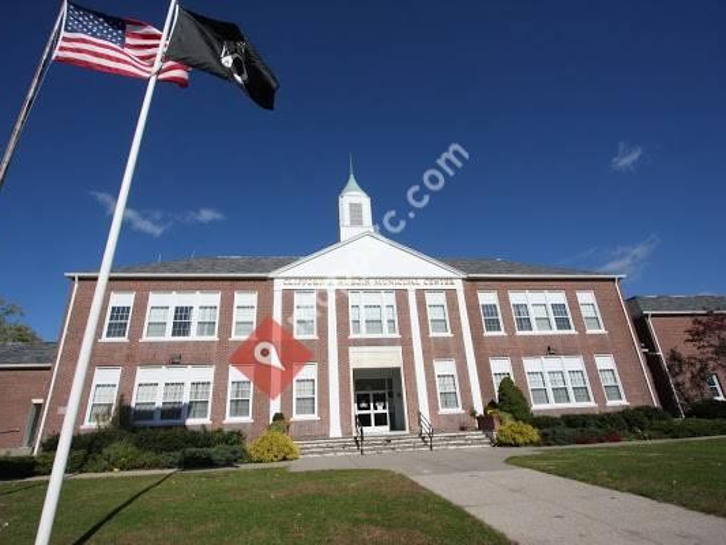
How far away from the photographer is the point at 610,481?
8.53 m

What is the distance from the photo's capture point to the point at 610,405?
2165 cm

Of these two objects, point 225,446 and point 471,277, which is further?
point 471,277

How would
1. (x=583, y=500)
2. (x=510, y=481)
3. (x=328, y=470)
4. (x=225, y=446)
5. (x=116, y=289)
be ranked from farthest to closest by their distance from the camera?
(x=116, y=289) > (x=225, y=446) > (x=328, y=470) > (x=510, y=481) > (x=583, y=500)

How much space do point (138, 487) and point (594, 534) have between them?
10072 millimetres

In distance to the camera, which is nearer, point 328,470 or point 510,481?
point 510,481

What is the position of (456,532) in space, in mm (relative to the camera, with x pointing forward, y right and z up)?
(5661, 1335, -3704)

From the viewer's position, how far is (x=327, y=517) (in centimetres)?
656

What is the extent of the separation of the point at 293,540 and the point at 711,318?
91.5ft

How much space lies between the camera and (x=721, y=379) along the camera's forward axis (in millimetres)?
23872

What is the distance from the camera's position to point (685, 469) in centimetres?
936

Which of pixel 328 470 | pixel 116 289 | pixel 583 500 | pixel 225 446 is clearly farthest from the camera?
pixel 116 289

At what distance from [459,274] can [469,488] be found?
51.1 feet

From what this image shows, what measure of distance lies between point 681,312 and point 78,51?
1263 inches

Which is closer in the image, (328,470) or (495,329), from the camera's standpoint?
(328,470)

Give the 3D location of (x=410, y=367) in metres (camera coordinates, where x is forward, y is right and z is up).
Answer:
(20.66, 2.47, -4.96)

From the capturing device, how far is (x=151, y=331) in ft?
64.6

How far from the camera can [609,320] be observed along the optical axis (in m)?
23.6

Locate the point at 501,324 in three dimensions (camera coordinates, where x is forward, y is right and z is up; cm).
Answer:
(2259, 785, -300)

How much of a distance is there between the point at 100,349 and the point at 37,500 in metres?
11.7

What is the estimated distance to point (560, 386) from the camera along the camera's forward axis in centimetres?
2172

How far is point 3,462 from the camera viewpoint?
1280 centimetres

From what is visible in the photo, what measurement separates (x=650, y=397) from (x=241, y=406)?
21685 millimetres
